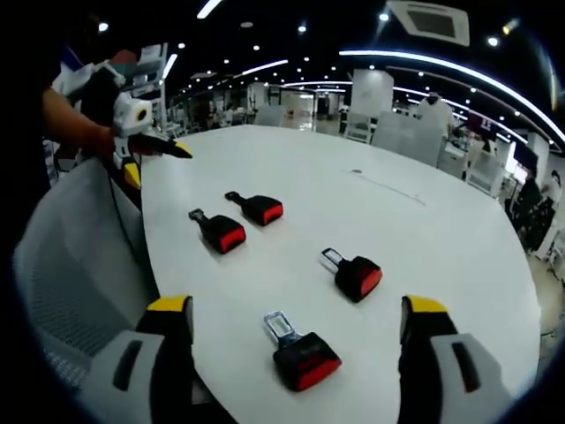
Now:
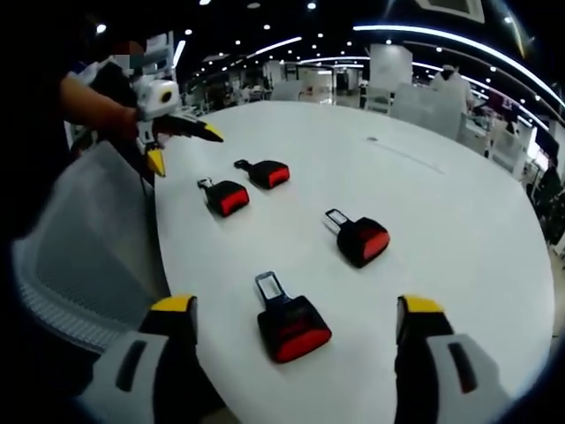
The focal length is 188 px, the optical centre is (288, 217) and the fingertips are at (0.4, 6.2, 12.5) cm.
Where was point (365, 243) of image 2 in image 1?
[362, 280]
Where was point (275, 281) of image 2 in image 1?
[284, 320]
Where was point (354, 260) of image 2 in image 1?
[351, 296]
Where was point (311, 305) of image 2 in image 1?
[322, 340]
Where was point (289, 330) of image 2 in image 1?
[306, 364]
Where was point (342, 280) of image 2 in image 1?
[342, 315]
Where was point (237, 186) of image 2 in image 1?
[233, 223]
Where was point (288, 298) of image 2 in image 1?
[298, 335]
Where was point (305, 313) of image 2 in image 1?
[319, 348]
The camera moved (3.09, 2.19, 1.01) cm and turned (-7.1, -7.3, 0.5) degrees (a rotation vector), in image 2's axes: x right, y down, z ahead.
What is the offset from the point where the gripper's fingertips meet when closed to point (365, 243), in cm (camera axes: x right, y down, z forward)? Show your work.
Same point in image 1: (362, 280)
Lens distortion: too large to triangulate
Depth: about 17.8 cm
Right of the camera: about 7.9 cm
Down from the camera: about 2.6 cm
Offset = (right, down, depth) - fingertips = (7.9, 2.6, 17.8) - (0.4, 6.2, 12.5) = (7.5, -3.6, 5.3) cm
Between the fingers? no
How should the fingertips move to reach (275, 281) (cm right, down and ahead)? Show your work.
Same point in image 1: (284, 320)
Lens distortion: large, but it has little effect on this depth
Corrected for the turn = (284, 320) rotated by (7.1, 7.3, -0.5) degrees = (308, 292)
Shift in x = 308 - 275 = 33 px
Pixels from centre = 308 - 288 = 20 px
Depth = (focal length * move right - pixels from centre * move ahead) / shift = (188 * 3.09 - 20 * 1.01) / 33 = (580.92 - 20.2) / 33 = 560.72 / 33 = 17.0 cm
Right of the camera: about -1.2 cm
Down from the camera: about 6.0 cm
Offset = (right, down, depth) - fingertips = (-1.2, 6.0, 17.0) - (0.4, 6.2, 12.5) = (-1.6, -0.2, 4.5) cm
Between the fingers? no
